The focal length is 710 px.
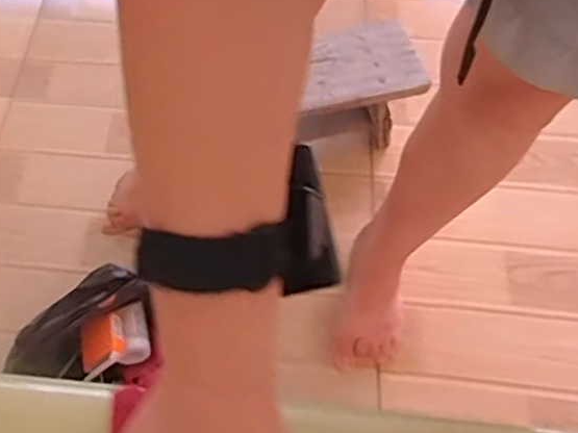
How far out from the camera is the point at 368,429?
0.39 metres

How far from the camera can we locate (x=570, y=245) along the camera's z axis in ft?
3.60

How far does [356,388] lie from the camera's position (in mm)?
944

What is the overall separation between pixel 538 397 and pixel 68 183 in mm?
712

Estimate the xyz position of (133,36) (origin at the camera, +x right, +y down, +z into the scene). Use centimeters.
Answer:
(-5.8, -6.7, 25.4)

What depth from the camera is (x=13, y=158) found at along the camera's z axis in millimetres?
1072

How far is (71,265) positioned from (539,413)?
0.65m

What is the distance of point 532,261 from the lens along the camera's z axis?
42.42 inches

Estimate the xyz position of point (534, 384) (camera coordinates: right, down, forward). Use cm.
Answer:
(30.9, 21.3, 100.8)

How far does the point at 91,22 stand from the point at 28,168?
12.78 inches

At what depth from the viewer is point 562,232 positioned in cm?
110.8

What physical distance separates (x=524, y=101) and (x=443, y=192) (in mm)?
185

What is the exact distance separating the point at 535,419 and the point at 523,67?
1.866ft

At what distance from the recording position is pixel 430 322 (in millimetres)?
1009

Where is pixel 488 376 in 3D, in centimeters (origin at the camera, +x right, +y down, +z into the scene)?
(25.1, 20.4, 100.1)

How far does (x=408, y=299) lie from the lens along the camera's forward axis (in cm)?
101.0

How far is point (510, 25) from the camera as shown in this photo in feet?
1.85

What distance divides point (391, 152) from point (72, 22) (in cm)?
60.8
